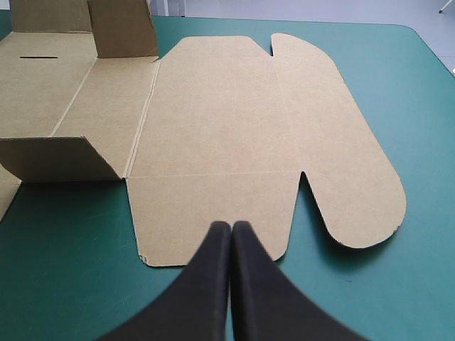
To be level with the box at x=221, y=136, the gripper must still advance 29.8cm.
To be in line with the box at x=221, y=136, the fingertips should slide 0.8cm to the left.
